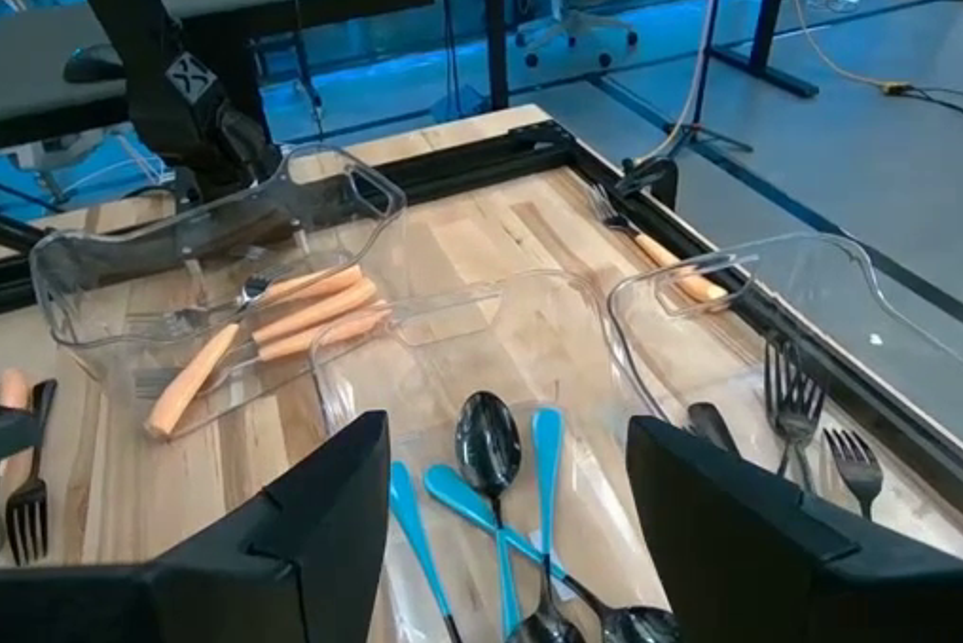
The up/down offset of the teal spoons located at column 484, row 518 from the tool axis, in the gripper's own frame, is 18 cm down.
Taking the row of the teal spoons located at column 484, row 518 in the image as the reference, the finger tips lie above it.
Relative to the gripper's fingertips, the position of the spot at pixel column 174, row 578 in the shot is lower.
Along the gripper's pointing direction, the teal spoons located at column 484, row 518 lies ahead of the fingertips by 21 cm.
